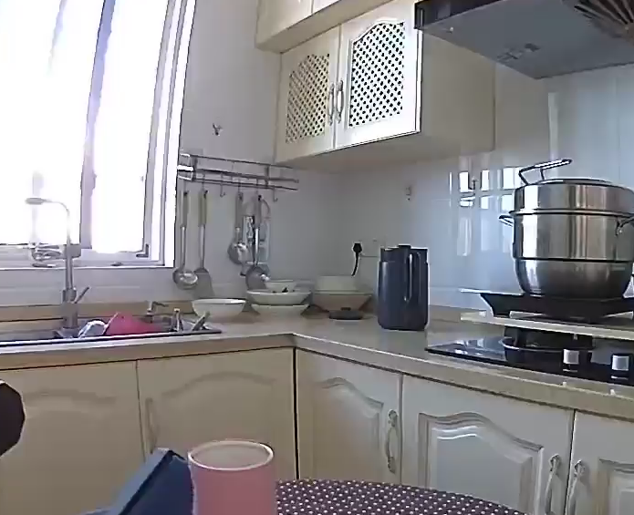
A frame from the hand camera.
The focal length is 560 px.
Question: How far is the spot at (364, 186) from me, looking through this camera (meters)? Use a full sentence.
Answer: Relative to the camera, the spot at (364, 186) sits at a depth of 2.15 m.

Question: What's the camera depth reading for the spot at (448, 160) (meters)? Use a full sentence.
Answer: Relative to the camera, the spot at (448, 160) sits at a depth of 1.81 m.

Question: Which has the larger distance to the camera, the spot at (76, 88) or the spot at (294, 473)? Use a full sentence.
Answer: Of the pair the spot at (76, 88) and the spot at (294, 473), the one farther out is the spot at (76, 88).

